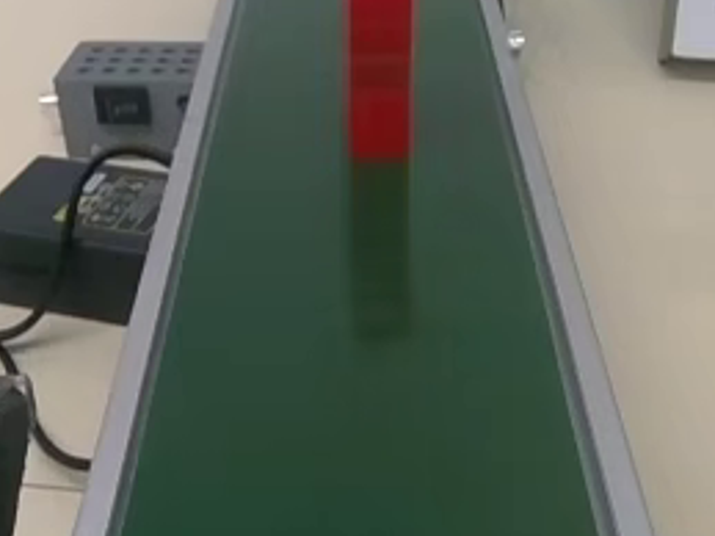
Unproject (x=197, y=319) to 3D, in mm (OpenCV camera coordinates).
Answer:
(-35, 11, 237)

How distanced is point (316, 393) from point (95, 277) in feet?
0.503

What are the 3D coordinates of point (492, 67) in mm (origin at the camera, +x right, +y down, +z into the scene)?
(42, -62, 343)

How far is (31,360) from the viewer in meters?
0.340

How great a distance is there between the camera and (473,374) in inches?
8.63

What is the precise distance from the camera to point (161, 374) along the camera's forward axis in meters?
0.221

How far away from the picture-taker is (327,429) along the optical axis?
0.677ft

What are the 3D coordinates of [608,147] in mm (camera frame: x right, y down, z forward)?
(104, -50, 462)

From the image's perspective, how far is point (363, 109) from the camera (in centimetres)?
28.3

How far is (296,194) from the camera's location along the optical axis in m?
0.279

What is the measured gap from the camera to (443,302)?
0.241 metres

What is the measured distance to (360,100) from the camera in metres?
0.281

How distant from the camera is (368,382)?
21.8 centimetres

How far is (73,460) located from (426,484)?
138 millimetres
